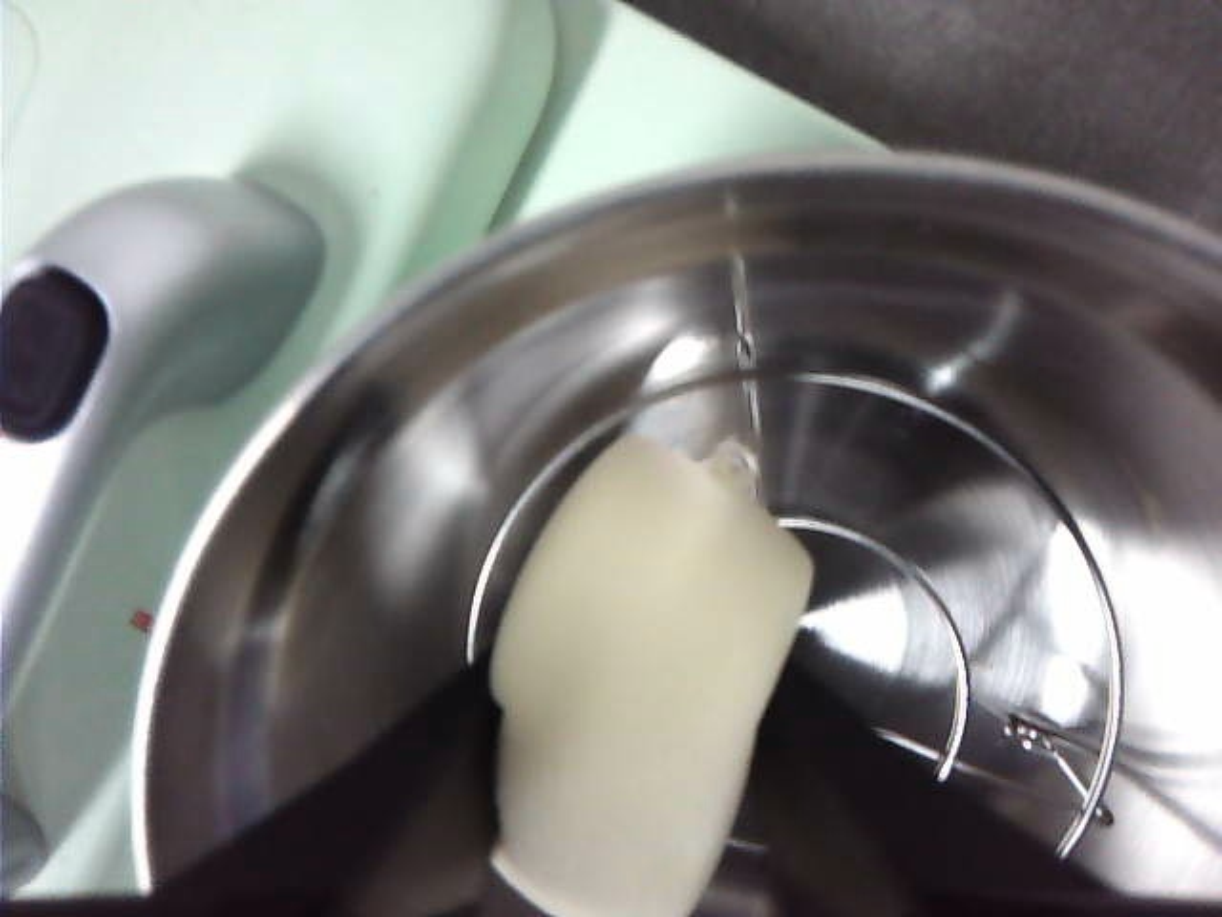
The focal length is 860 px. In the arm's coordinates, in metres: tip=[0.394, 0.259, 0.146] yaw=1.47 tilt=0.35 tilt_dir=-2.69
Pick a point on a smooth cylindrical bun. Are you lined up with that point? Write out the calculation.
Smooth cylindrical bun: at (638, 698)
Spot straight below the gripper: (633, 662)
Gap right in the image ≈ 0.005 m
Gap up in the image ≈ 0.006 m (measured parallel to the ground, though from here the point appears below the landing spot)
Image right, in the arm's axes = (cos(yaw), sin(yaw)) = (cos(1.47), sin(1.47)) = (0.101, 0.995)
Image up, in the arm's axes = (-sin(yaw), cos(yaw)) = (-0.995, 0.101)
Move = gap right × image right + gap up × image up = 0.005 × (0.101, 0.995) + 0.006 × (-0.995, 0.101) = (-0.005, 0.006) m
Goal = tip + move = (0.394, 0.259) + (-0.005, 0.006) = (0.389, 0.265) m
Distance to move = √((-0.005)² + 0.006²) = 0.008 m
Lined up (within 0.02 m)? 0.008 < 0.02, so yes
